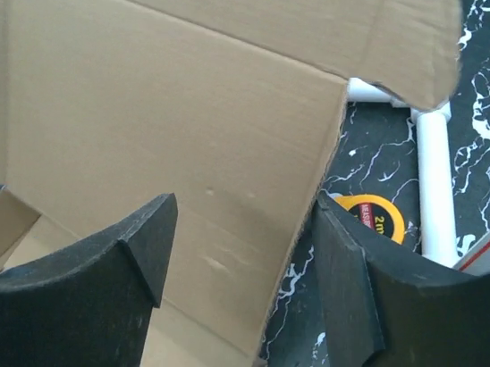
Is the claw left of the box near (133, 65)? True or false?
=> False.
The box near (133, 65) needs to end up where the tape measure near (370, 206) is; how far left/right, up/down and forward/back should it go by the camera's axes? Measure in cm. Count right and down and forward as positive.
=> 16.5, 9.5, 9.5
